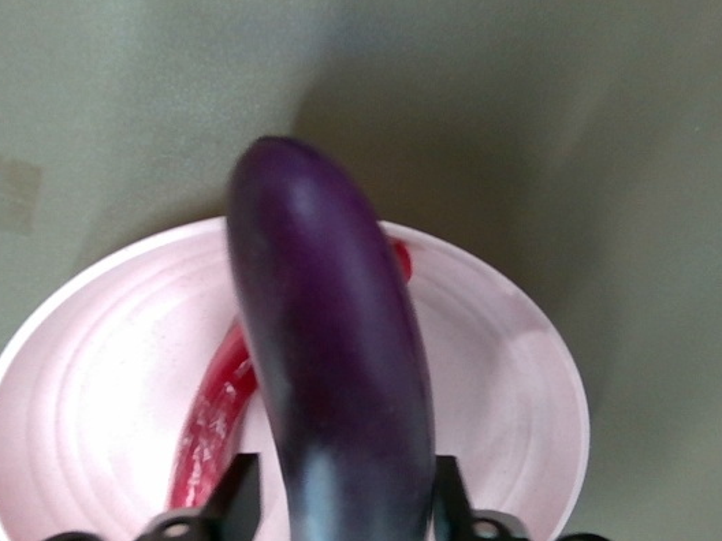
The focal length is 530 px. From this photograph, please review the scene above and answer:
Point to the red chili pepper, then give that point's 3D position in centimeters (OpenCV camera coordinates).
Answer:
[211,420], at (-4.5, 4.5, 16.0)

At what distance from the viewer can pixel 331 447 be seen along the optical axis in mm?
126

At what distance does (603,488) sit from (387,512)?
13.4 centimetres

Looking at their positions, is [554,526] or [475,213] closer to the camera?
[475,213]

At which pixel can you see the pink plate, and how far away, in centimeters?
(512, 399), 18.3 centimeters

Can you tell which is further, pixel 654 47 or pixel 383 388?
pixel 654 47

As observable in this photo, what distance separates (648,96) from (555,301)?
70mm

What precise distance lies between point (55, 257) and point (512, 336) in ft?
0.474

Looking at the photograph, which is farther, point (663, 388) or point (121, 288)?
point (663, 388)

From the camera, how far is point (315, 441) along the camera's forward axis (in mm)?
127

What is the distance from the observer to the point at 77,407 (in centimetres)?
17.2

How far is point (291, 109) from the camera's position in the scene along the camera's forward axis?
150 mm

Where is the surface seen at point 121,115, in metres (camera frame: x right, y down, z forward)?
(-0.066, -0.043, 0.148)

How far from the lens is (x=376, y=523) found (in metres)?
0.130

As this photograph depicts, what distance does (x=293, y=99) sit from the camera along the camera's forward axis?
0.149 metres

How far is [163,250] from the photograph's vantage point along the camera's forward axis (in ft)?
0.492

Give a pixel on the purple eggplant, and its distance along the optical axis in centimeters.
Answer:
(327, 358), 11.9 centimeters

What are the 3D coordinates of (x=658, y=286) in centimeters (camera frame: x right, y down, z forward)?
(10.4, 0.5, 18.0)

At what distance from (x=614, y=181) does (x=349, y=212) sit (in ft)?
0.316

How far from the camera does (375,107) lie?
0.497 ft
